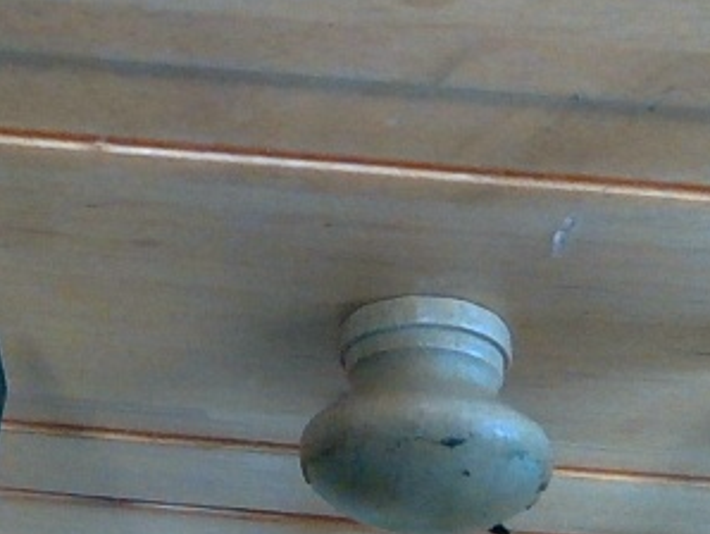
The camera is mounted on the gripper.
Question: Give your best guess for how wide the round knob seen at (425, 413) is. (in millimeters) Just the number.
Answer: 21

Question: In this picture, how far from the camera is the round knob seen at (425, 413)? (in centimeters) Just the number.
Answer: 8.7

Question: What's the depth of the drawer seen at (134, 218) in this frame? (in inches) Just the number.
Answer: 3.4

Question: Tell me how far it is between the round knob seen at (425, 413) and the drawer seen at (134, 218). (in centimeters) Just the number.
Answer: 3.2

